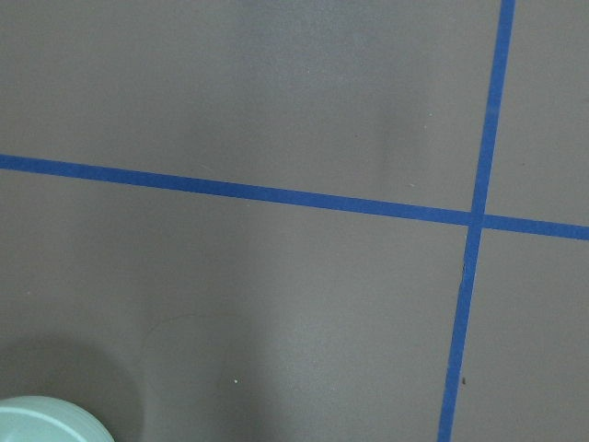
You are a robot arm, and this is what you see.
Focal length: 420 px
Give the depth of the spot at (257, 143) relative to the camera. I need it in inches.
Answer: Approx. 12.0 inches
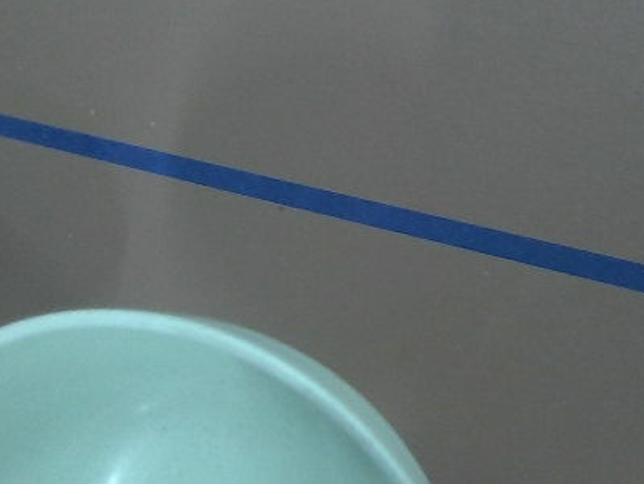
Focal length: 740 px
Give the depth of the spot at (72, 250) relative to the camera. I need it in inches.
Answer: Approx. 14.0 inches
